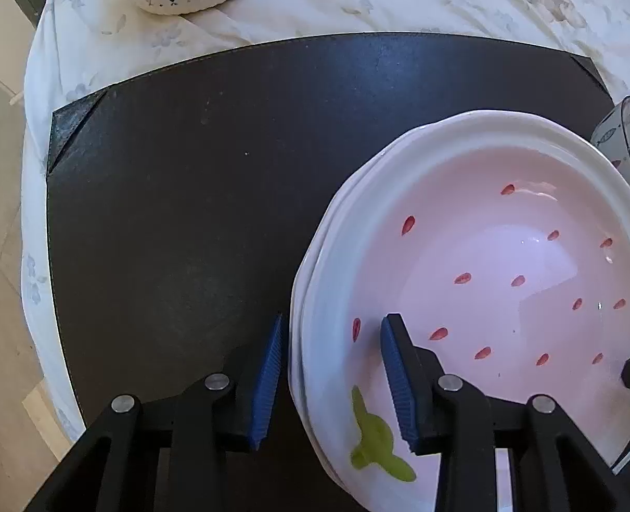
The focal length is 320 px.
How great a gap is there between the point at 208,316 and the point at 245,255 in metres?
0.03

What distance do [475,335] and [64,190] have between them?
237mm

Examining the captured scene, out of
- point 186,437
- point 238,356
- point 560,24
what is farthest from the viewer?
point 560,24

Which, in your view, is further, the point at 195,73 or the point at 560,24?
the point at 560,24

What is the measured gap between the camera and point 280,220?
152 mm

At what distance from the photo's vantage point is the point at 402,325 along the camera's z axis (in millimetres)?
108

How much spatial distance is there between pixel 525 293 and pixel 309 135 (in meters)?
0.14

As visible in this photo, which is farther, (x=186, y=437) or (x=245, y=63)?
(x=245, y=63)

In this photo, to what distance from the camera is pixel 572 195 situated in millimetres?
125

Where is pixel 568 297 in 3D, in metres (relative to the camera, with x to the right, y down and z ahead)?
(0.138, 0.025, 0.135)

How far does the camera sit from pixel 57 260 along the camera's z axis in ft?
0.46

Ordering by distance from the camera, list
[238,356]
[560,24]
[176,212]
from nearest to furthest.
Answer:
1. [238,356]
2. [176,212]
3. [560,24]

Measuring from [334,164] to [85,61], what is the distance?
0.650ft

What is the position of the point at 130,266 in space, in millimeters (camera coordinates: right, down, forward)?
(-94, 6, 144)

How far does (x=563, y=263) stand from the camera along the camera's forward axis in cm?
13.5

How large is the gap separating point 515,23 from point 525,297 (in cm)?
25.2

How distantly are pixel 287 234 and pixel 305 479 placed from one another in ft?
0.42

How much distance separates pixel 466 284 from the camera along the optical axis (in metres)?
0.14

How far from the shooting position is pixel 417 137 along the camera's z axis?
0.354 feet

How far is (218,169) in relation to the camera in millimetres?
153

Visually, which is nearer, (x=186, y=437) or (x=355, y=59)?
(x=186, y=437)

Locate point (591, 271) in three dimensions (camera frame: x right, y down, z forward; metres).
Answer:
(0.154, 0.011, 0.130)

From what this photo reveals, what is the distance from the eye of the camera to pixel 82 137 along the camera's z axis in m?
0.15
